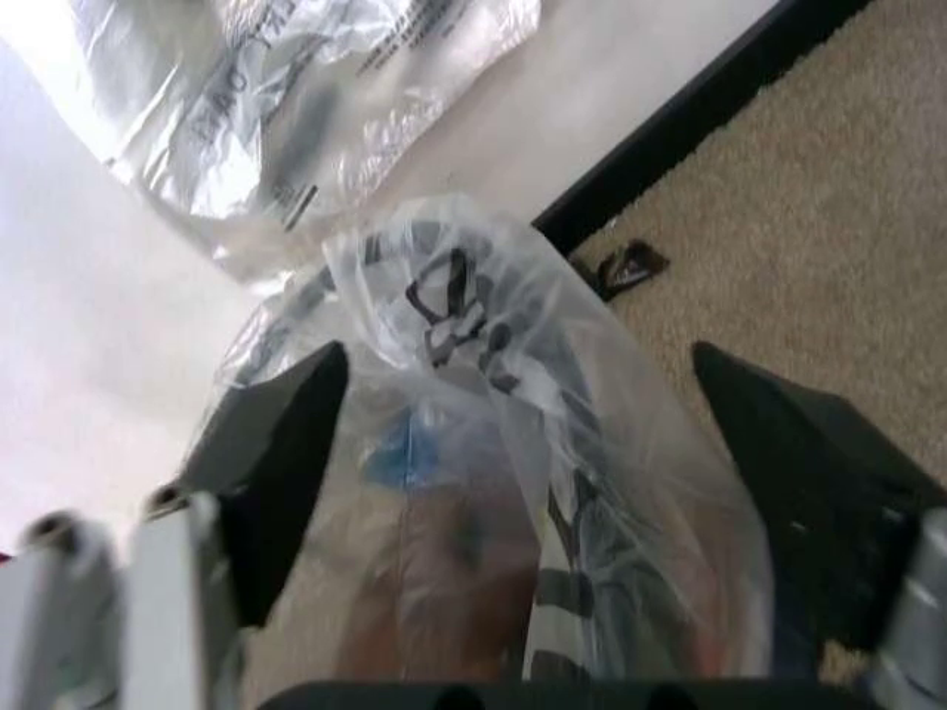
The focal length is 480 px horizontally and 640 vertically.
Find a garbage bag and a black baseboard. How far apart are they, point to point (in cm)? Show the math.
Garbage bag: at (255, 117), depth ≈ 33.2 cm
Black baseboard: at (573, 207), depth ≈ 46.7 cm
Difference in the image plane ≈ 25.1 cm
Depth difference = 46.7 − 33.2 = 13.5 cm
Distance = √(difference in the image plane² + depth difference²) = √(25.1² + 13.5²) = 28.5 cm
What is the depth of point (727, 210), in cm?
40.3
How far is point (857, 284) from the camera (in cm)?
32.2
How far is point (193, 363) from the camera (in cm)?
53.2
